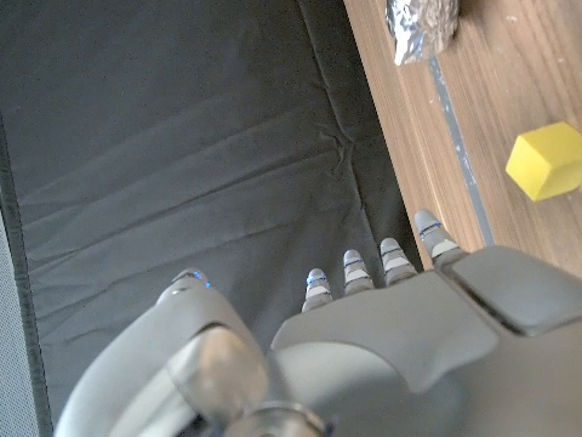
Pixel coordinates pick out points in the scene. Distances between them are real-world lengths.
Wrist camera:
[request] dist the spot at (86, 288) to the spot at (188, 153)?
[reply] It's about 34.5 cm.
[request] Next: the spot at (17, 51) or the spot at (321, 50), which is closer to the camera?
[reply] The spot at (321, 50) sits closer.
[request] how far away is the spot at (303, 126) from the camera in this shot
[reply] Close to 55.5 cm.
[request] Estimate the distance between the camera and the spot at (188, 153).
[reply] Its depth is about 59.3 cm.
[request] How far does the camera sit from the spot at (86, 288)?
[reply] Somewhere near 62.0 cm.
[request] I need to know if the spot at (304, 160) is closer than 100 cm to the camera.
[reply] yes
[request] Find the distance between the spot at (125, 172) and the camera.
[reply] It's roughly 62.3 cm from the lens.
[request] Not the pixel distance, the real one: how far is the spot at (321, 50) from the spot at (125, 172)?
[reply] My estimate is 48.1 cm.
